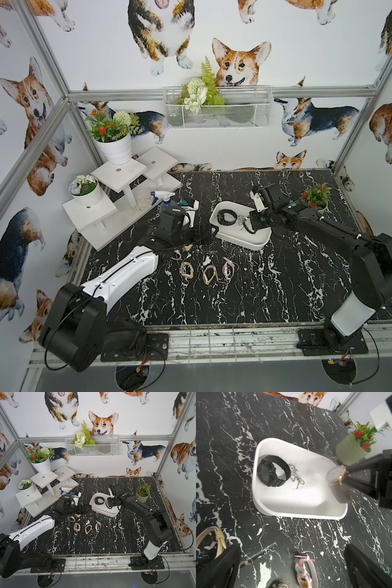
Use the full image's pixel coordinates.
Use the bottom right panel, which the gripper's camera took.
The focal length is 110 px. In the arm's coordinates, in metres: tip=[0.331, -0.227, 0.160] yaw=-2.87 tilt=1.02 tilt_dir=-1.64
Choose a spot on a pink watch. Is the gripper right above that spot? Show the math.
Pink watch: at (303, 571)
Spot straight below the gripper: (257, 547)
Error right in the image ≈ 0.089 m
Error up in the image ≈ -0.040 m
Image right, in the arm's axes = (cos(yaw), sin(yaw)) = (cos(-2.87), sin(-2.87)) = (-0.963, -0.268)
Image up, in the arm's axes = (-sin(yaw), cos(yaw)) = (0.268, -0.963)
Move = error right × image right + error up × image up = 0.089 × (-0.963, -0.268) + (-0.040) × (0.268, -0.963) = (-0.096, 0.015) m
Goal = tip + move = (0.331, -0.227) + (-0.096, 0.015) = (0.235, -0.212) m
Distance to move = √((-0.096)² + 0.015²) = 0.097 m
Lined up (within 0.02 m)? 0.097 ≥ 0.02, so no
